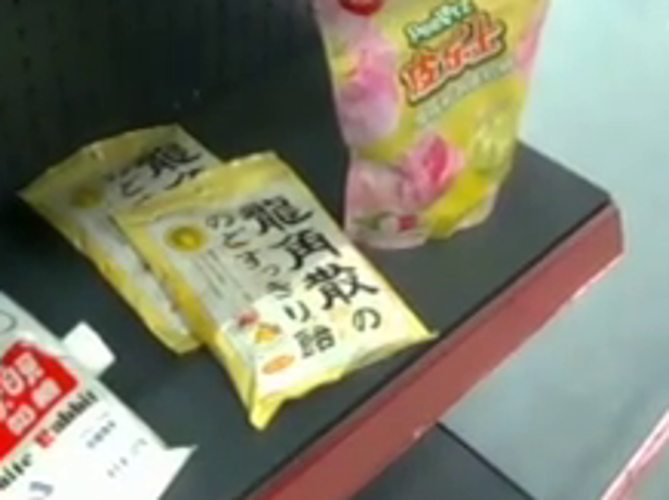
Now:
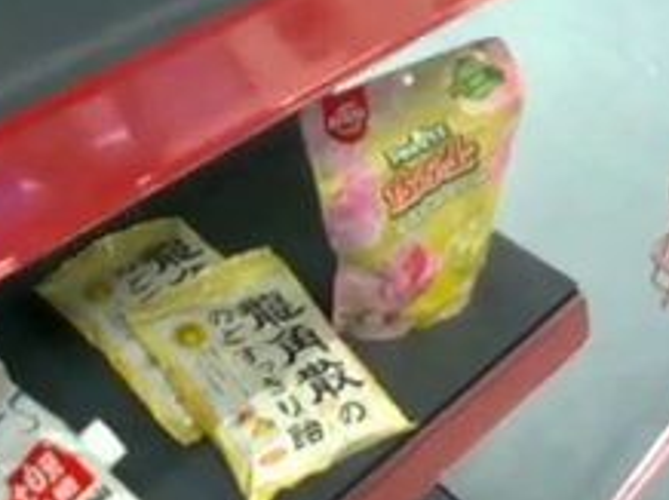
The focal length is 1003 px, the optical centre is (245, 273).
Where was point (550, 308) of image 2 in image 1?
[581, 218]
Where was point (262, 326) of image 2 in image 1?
[266, 230]
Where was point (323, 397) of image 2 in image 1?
[334, 302]
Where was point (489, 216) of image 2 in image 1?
[516, 112]
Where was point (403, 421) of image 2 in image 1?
[422, 330]
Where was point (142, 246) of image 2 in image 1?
[135, 152]
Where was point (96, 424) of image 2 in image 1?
[81, 328]
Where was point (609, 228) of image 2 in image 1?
[628, 182]
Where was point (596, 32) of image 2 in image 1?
out of view
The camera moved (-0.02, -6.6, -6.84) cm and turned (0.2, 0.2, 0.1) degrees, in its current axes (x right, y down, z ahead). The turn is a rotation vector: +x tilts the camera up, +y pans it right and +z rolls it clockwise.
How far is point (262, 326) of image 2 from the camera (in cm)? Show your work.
Match in image 1: (266, 230)
Lens distortion: small
With the camera's turn undone = (266, 230) rotated by (-0.2, -0.2, -0.1) degrees = (262, 233)
Parallax in y = 233 - 326 = -93 px
Pixels from centre = 233 - 273 = -40 px
Depth = (focal length × move down - pixels from centre × move ahead) / parallax = (1003 × (-6.6) - (-40) × (-6.84)) / (-93) = (-6619.8 - 273.6) / (-93) = -6893.4 / (-93) = 74.1 cm
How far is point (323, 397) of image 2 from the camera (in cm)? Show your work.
Match in image 1: (334, 302)
Lens distortion: small
With the camera's turn undone = (334, 302) rotated by (-0.2, -0.2, -0.1) degrees = (331, 305)
Parallax in y = 305 - 397 = -92 px
Pixels from centre = 305 - 273 = 32 px
Depth = (focal length × move down - pixels from centre × move ahead) / parallax = (1003 × (-6.6) - 32 × (-6.84)) / (-92) = (-6619.8 - (-218.88)) / (-92) = -6400.92 / (-92) = 69.6 cm
